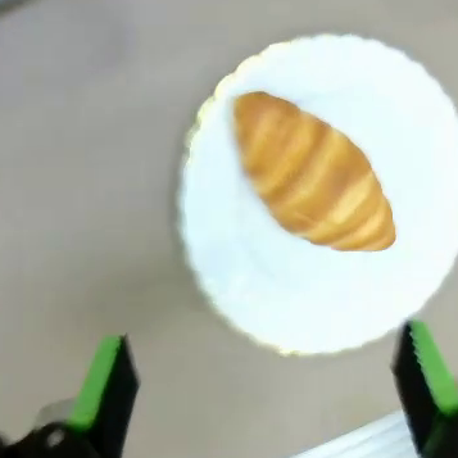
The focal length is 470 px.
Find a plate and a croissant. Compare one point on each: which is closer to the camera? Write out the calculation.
Plate: pixel (300, 298), depth ≈ 31.9 cm
Croissant: pixel (314, 180), depth ≈ 26.7 cm
Compare the depths: 26.7 < 31.9
Closer to the camera: croissant
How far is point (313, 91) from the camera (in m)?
0.297
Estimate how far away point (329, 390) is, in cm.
35.1
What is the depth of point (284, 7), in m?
0.294
